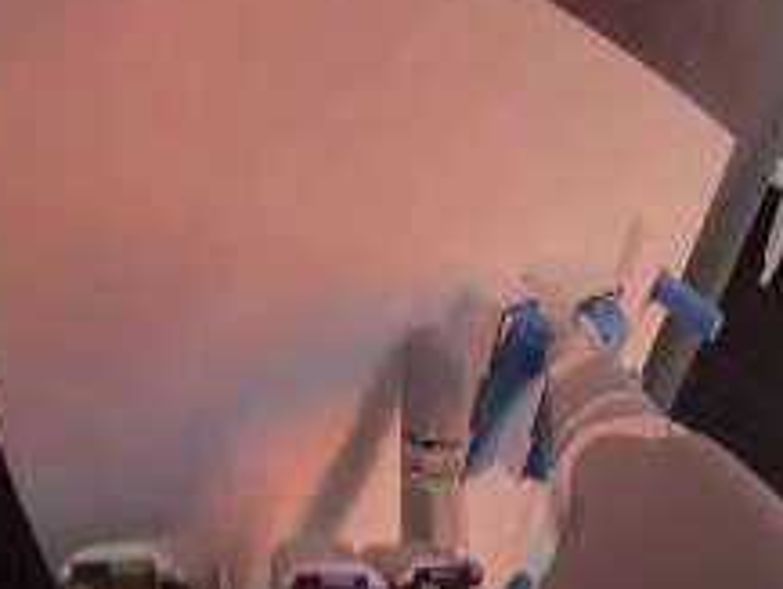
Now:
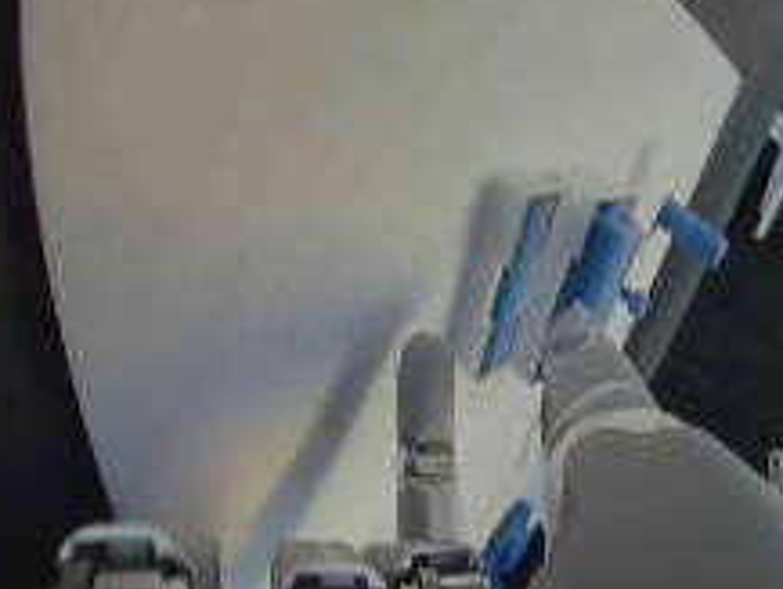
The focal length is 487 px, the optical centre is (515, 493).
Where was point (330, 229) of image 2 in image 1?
[289, 366]
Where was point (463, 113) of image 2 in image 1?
[426, 231]
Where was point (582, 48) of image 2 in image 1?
[556, 143]
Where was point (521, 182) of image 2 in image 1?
[494, 291]
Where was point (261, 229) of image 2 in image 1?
[216, 378]
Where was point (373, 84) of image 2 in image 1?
[323, 221]
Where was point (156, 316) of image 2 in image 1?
[118, 470]
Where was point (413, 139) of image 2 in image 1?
[372, 266]
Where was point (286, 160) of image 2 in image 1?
[237, 309]
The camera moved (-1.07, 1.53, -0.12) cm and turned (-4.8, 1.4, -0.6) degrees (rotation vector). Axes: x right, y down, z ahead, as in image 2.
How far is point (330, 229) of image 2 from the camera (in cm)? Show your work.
In image 1: (289, 366)
Lens distortion: too large to triangulate
Estimated depth ≈ 9.5 cm
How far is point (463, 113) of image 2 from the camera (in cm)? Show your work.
In image 1: (426, 231)
Lens distortion: too large to triangulate
Estimated depth ≈ 10.7 cm
